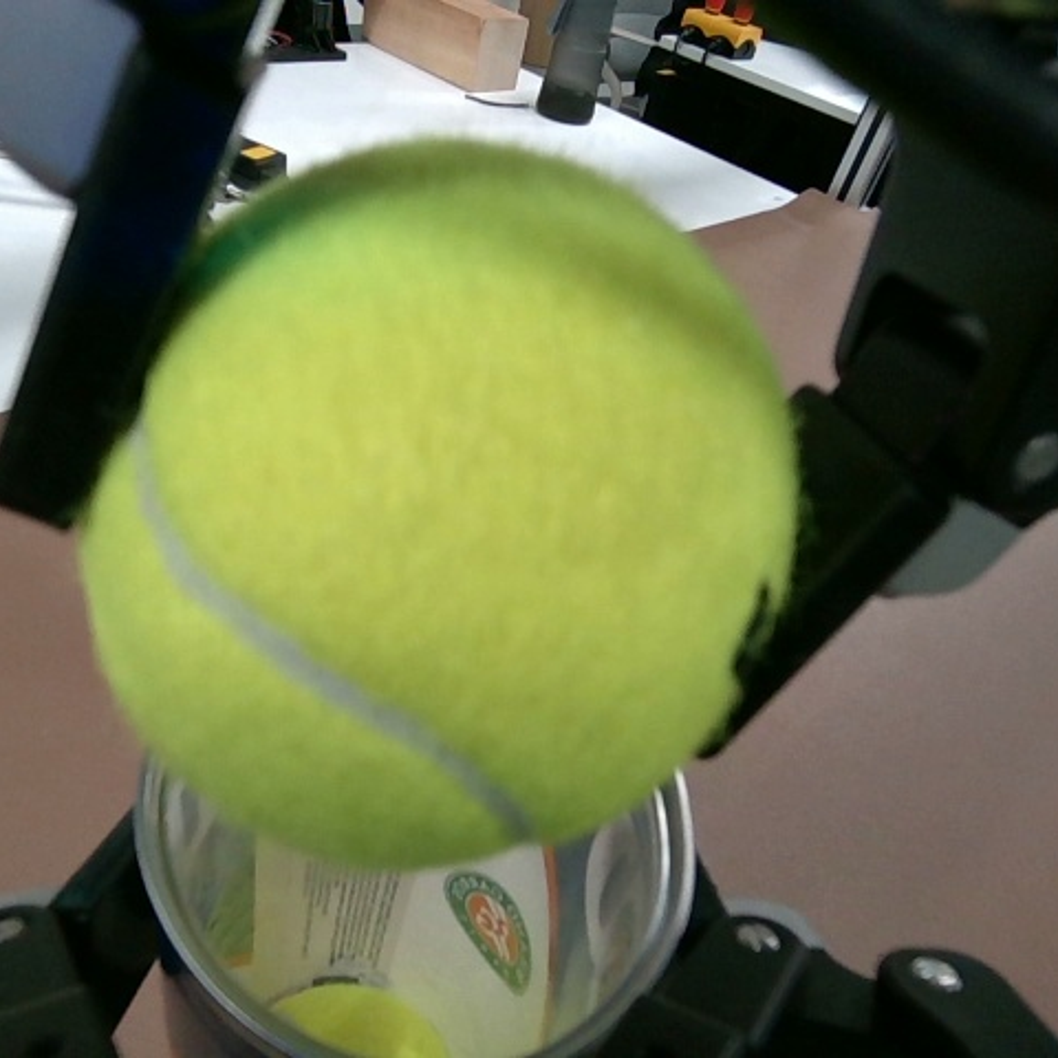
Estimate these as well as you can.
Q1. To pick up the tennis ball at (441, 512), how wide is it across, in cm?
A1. Around 6.6 cm, I'd say.

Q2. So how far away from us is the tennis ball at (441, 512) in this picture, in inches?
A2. Approximately 3.1 in.

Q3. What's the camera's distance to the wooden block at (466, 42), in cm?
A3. Approximately 113.2 cm.

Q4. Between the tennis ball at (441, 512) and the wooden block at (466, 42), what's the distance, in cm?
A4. Looks like 124.3 cm.

